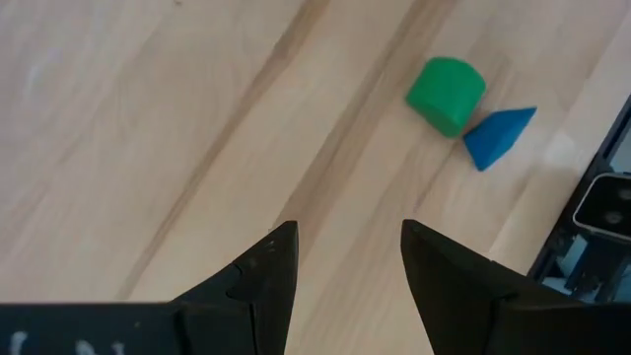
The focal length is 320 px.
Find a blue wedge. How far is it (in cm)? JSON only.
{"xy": [498, 137], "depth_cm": 18.3}
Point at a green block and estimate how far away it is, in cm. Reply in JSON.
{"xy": [446, 94], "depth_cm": 16.9}
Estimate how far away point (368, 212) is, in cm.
18.4
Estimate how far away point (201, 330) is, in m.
0.038
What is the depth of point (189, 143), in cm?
14.9
